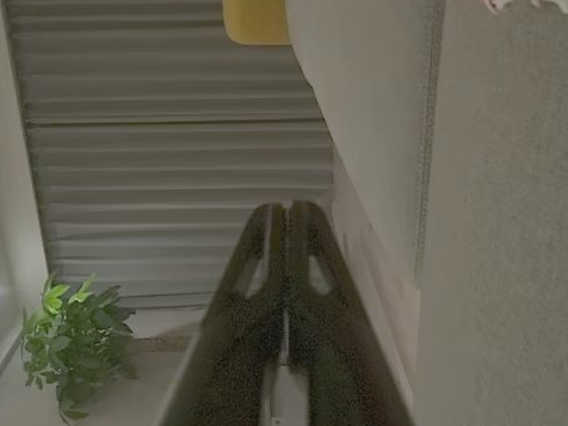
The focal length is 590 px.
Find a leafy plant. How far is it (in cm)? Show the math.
Position in the image: (75, 333)
Edges: (21, 355), (125, 345)
Apparent size = √((125 - 21)² + (355 - 345)²) = 104 px
Physical size ≈ 59.6 cm
Depth = focal length · physical size / apparent size = 590 · 59.6 / 104 = 338.1 cm
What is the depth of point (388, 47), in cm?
64.3
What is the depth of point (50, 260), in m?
4.124
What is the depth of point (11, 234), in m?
3.983
